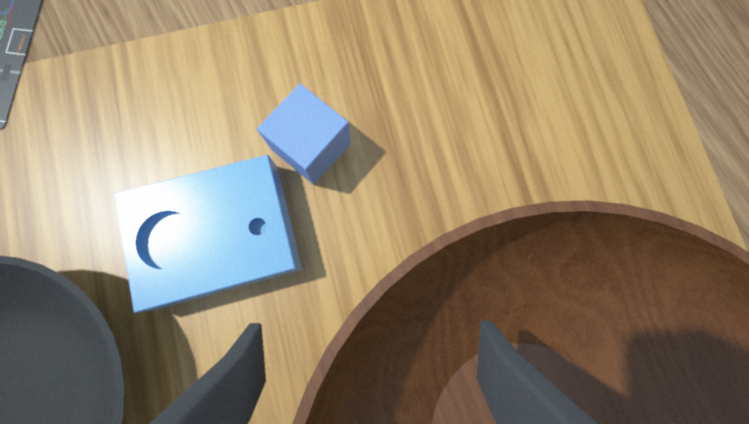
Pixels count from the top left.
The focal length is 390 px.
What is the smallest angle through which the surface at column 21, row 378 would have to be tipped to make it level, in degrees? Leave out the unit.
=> 0
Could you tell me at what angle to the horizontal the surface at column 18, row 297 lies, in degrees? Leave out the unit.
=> 38
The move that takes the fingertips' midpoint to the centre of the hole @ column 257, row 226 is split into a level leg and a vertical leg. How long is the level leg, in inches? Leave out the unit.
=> 2.7
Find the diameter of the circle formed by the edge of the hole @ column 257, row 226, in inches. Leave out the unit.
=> 0.3
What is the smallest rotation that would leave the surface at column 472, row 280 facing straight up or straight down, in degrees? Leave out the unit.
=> 48
